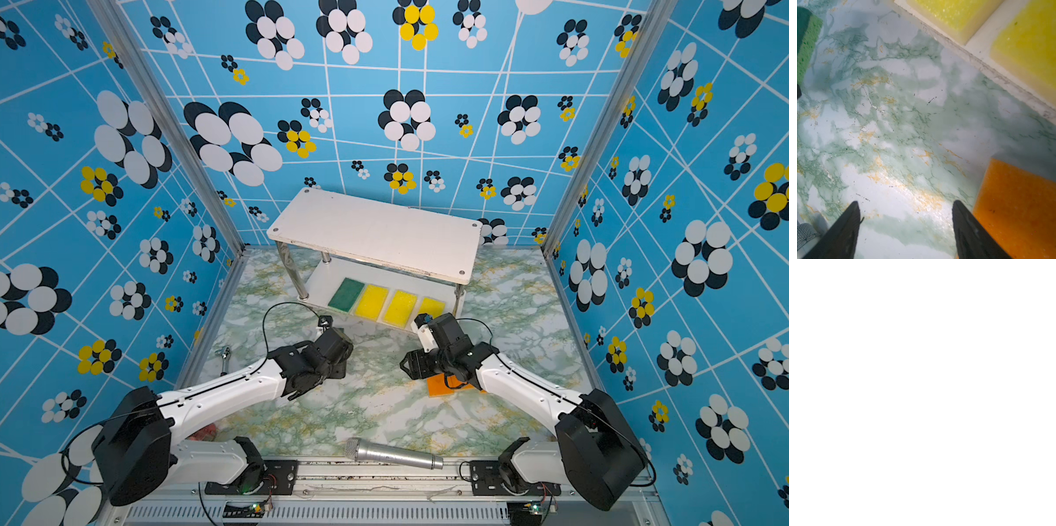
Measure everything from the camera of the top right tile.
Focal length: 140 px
If the end effector travels 50 millimeters straight along where it's pointed, does it stop short of the light green underside near (806, 49)? Yes or no? Yes.
How far left/right must the TCP travel to sit in line with the light green underside near (806, 49)? Left by 113 millimeters.
